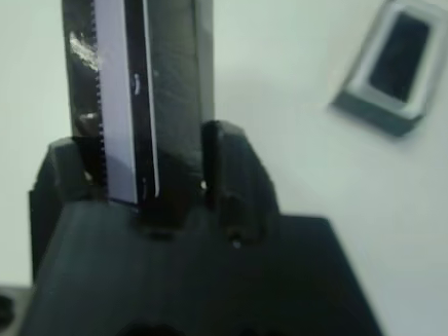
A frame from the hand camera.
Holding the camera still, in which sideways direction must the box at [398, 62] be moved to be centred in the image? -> left
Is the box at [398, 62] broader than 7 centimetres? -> no
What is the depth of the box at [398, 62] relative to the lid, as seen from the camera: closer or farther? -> farther
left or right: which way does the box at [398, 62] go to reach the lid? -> left
